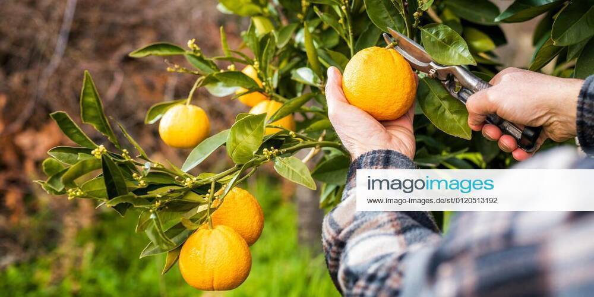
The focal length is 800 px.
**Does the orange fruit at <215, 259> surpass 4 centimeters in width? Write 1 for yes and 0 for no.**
1

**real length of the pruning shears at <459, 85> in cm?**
19.9

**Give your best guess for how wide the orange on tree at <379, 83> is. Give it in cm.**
8.0

